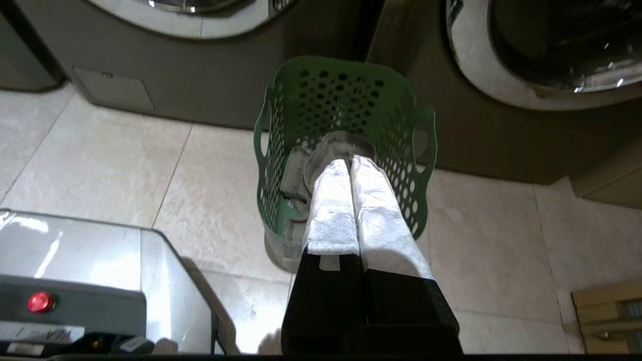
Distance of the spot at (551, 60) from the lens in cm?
61 cm
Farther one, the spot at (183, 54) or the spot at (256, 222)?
the spot at (256, 222)
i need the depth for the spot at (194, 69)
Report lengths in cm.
74 cm
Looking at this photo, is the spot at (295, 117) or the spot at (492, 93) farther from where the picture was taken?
the spot at (295, 117)
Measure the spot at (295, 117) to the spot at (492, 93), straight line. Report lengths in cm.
43 cm
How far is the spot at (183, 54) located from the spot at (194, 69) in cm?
4 cm
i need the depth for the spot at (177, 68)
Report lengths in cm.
74 cm
